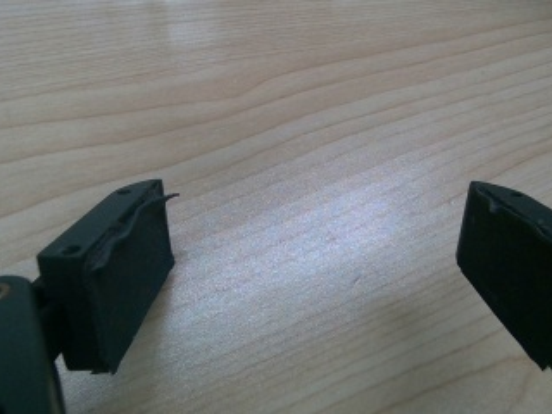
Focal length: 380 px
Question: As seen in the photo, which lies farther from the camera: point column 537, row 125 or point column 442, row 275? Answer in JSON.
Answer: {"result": "point column 537, row 125"}

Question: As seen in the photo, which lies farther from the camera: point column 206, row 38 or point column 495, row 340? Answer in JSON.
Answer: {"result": "point column 206, row 38"}

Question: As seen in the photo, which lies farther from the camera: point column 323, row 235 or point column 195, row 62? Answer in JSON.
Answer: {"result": "point column 195, row 62"}

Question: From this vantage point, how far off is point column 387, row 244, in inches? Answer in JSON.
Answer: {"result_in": 4.8}

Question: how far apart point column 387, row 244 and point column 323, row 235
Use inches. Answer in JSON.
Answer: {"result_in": 0.9}

